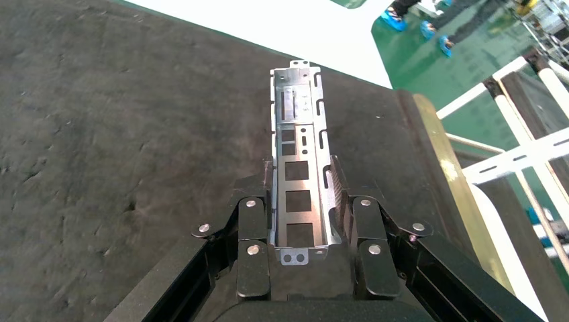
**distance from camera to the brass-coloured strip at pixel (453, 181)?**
Approx. 33.5cm

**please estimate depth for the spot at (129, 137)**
Approx. 17.8cm

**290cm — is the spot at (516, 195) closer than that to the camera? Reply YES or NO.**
YES

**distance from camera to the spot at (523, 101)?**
Approx. 81.0cm

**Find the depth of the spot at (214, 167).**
Approx. 19.8cm

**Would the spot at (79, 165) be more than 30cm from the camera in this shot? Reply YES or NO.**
NO

